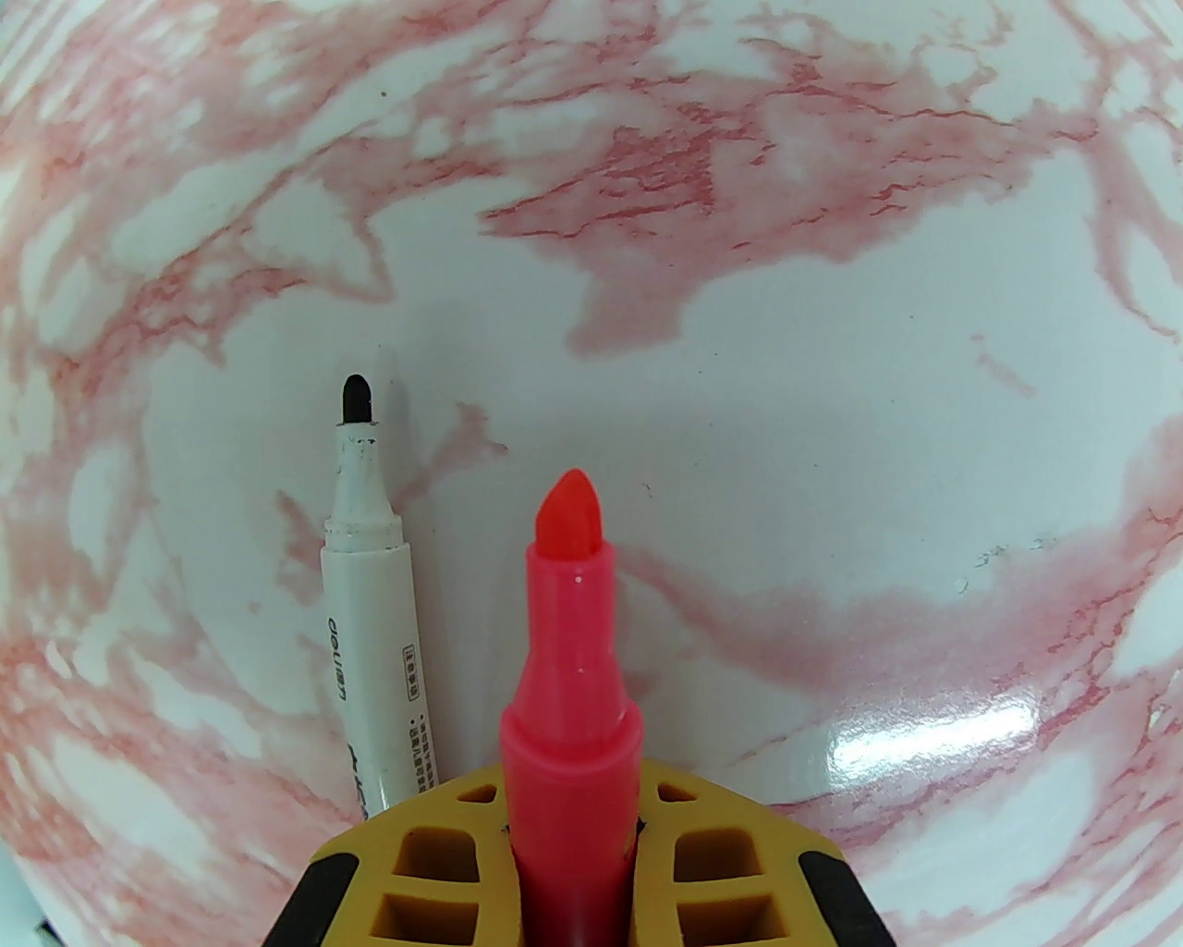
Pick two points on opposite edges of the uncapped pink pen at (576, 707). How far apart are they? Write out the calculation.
Actual size ≈ 1.3 cm
Opposite edges: (506, 707), (638, 707)
Apparent size = 638 - 506 = 132 px
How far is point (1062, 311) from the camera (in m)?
0.08
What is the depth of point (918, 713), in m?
0.09
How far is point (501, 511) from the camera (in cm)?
9.8
